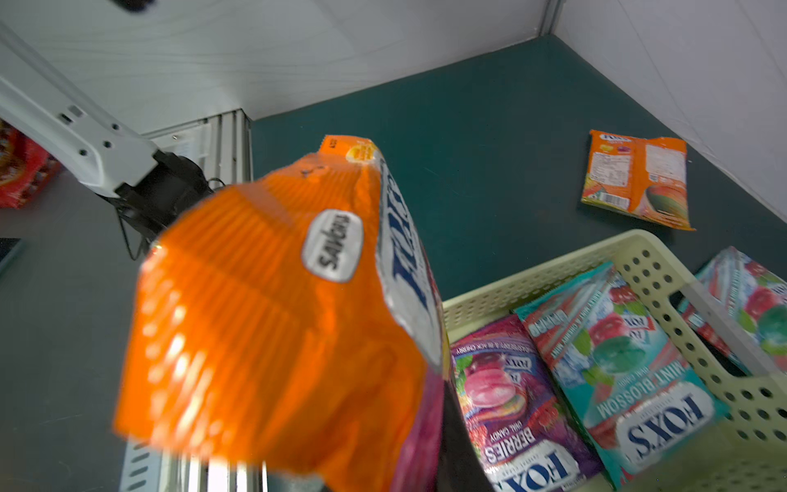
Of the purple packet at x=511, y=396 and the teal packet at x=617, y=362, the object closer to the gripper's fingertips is the purple packet.
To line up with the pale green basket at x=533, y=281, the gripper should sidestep right.
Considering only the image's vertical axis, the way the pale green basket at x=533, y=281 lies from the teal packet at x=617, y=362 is up.
